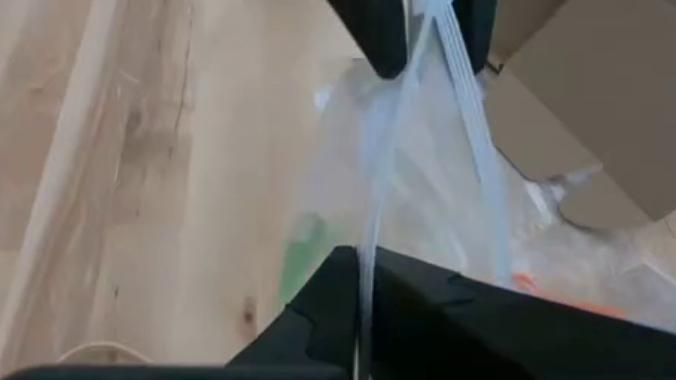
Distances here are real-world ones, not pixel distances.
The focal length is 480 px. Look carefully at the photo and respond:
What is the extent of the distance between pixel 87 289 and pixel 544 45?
346 millimetres

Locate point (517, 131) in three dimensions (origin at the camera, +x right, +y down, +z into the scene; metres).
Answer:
(0.133, -0.044, 0.367)

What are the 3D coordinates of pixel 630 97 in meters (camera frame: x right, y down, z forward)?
(0.198, -0.063, 0.336)

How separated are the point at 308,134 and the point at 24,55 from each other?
0.209 m

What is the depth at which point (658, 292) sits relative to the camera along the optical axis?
33.3cm

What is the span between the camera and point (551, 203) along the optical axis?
354mm

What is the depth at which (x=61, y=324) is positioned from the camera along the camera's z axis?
242 mm

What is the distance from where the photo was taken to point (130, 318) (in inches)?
9.88

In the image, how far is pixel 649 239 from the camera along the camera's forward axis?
1.171 ft

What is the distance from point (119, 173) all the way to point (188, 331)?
11.0 cm

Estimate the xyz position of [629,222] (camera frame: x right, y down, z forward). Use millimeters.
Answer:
(201, 23, 345)

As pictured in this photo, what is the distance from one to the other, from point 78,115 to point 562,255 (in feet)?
1.103

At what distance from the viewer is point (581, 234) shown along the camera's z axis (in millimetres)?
345

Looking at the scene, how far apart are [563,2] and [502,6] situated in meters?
0.055

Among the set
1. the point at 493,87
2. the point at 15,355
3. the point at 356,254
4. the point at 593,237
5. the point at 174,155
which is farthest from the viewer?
the point at 493,87

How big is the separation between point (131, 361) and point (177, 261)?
0.058 m

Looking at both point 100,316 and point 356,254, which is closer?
point 356,254

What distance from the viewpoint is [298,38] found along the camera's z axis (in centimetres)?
38.8

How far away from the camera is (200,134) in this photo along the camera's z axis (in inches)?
12.60

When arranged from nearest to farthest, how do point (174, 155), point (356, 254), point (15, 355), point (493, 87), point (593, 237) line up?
point (356, 254) < point (15, 355) < point (174, 155) < point (593, 237) < point (493, 87)

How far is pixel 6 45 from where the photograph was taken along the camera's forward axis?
0.324 metres

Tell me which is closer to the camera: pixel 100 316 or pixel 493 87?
pixel 100 316

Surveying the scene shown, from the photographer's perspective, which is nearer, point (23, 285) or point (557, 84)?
point (23, 285)
